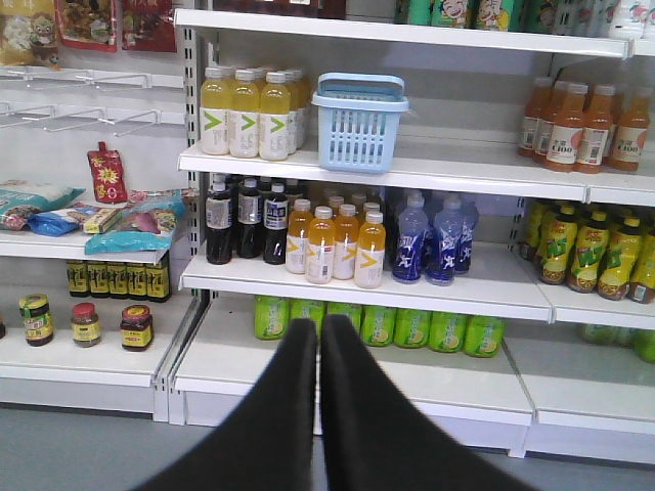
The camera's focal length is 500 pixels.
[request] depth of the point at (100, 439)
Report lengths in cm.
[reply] 125.7
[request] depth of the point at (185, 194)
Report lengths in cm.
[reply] 145.8
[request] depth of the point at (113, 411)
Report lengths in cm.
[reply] 132.7
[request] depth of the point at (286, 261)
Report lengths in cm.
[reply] 127.3
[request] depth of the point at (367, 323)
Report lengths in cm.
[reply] 141.6
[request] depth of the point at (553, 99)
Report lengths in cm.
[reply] 120.3
